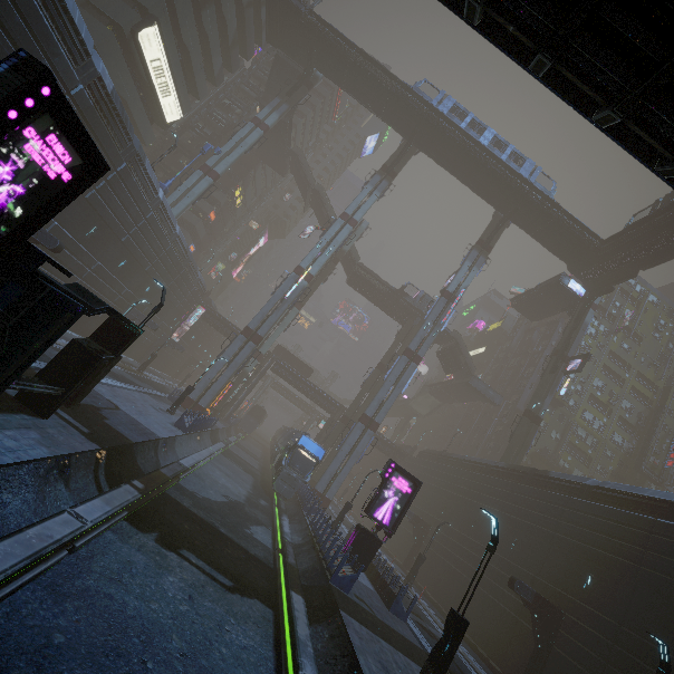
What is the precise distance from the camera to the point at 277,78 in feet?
161

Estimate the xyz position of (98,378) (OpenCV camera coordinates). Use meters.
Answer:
(-9.01, 1.60, 13.69)

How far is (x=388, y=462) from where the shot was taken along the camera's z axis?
20.3 metres

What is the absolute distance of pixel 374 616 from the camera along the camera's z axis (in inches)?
580

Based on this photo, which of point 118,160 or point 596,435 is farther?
point 596,435

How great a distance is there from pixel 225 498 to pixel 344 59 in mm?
47296

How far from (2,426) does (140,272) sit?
97.9ft

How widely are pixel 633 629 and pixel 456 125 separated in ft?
149

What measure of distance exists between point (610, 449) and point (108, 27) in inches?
3164

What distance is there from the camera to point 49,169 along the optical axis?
6718mm

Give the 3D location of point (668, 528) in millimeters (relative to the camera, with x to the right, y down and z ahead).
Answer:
(17910, 10336, 18761)

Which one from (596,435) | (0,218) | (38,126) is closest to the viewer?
(38,126)

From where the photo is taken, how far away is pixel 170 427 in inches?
877

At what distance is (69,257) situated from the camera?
26119 mm

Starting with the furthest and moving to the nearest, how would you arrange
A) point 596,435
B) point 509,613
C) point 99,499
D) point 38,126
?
point 596,435 → point 509,613 → point 99,499 → point 38,126

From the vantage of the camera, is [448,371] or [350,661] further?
[448,371]

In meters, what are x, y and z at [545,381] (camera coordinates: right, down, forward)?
(25.28, 5.39, 42.75)

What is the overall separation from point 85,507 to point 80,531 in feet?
3.63

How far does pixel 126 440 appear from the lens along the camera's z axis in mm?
14394

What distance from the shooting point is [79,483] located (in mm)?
10561

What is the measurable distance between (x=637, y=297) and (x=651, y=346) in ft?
29.3

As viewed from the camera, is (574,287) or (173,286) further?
(574,287)

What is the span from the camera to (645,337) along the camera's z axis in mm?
60928
